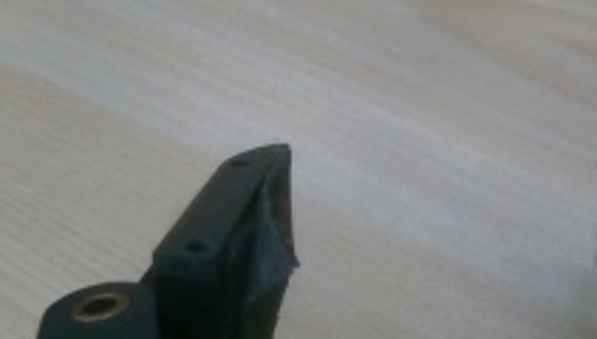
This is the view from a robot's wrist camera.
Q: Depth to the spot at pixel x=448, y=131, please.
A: 145 millimetres.
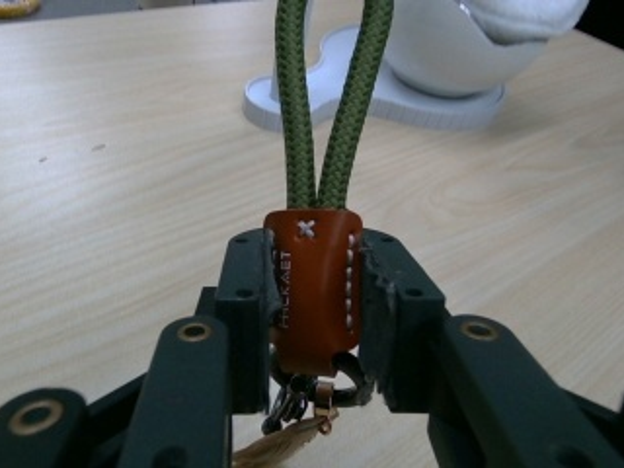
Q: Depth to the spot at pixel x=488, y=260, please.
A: 254 millimetres.
